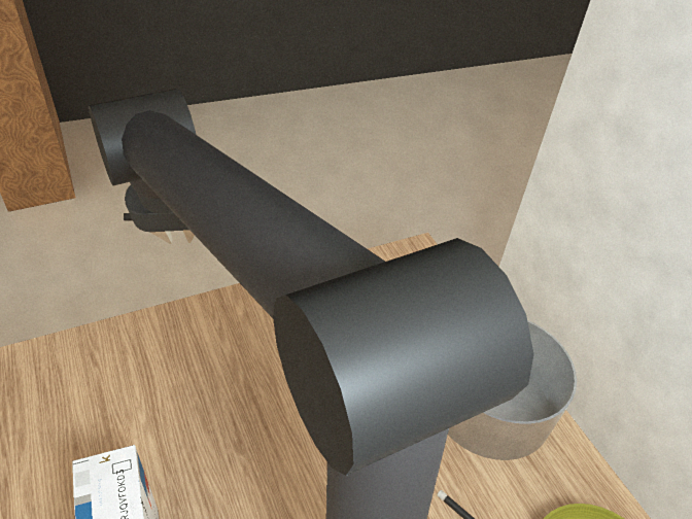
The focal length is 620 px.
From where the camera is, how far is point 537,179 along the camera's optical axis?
3.676ft

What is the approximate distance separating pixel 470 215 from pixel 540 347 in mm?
1625

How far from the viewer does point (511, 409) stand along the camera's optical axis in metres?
0.85

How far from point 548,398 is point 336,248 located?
64.0cm

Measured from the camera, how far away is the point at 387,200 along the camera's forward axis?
2.47 meters

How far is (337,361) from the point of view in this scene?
24.3 centimetres

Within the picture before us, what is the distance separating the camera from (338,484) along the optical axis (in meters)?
0.34

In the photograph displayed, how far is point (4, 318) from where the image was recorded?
193.0 centimetres

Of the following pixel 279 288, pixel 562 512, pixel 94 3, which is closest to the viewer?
pixel 279 288

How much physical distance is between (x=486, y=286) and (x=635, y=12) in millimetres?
746

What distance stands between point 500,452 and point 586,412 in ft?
1.48

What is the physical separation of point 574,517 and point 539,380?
20.4 centimetres

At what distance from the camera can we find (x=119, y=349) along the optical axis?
0.88m

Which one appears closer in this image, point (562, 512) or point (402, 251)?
point (562, 512)

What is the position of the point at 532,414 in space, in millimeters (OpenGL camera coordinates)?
(255, -211, -847)

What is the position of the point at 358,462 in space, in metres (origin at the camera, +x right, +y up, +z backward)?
(0.005, -0.085, -0.257)

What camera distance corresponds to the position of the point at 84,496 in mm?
573

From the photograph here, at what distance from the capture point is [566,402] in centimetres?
77.6

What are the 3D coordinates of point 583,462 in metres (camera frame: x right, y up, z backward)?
(0.307, -0.263, -0.805)

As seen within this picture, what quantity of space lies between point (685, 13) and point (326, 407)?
2.520 feet

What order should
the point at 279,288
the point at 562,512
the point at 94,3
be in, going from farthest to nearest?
the point at 94,3, the point at 562,512, the point at 279,288
